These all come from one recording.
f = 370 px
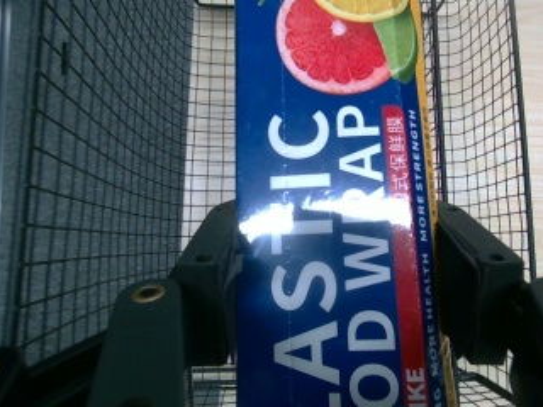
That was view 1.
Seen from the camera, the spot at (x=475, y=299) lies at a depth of 6.7 centimeters.
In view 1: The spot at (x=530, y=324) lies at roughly 6.0 centimeters from the camera.
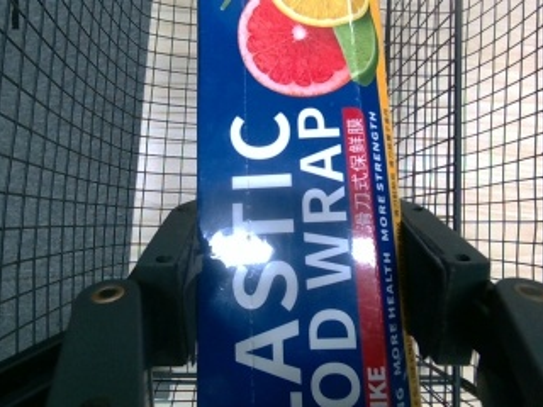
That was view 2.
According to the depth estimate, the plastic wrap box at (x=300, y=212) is 7.9 centimeters from the camera.
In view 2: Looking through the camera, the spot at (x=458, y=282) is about 6.8 centimeters away.
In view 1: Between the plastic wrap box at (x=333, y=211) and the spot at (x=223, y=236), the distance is 2.4 centimeters.
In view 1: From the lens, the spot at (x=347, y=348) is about 7.2 centimeters away.
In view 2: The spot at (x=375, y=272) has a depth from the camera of 7.6 centimeters.
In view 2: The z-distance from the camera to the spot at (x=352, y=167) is 8.0 centimeters.
